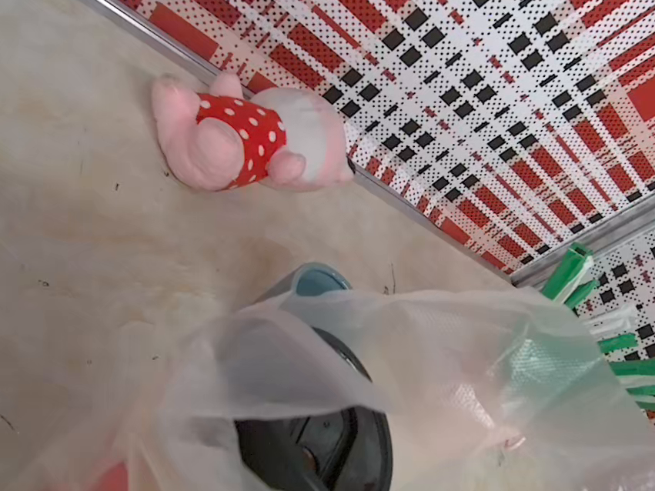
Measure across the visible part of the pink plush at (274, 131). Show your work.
True size ≈ 16.2 cm
Edge pixels: (157, 131), (344, 132)
Apparent size = √((344 − 157)² + (132 − 131)²) = 187 px
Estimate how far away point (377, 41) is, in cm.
58.6
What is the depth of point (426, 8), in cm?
56.0
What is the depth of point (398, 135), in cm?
70.3
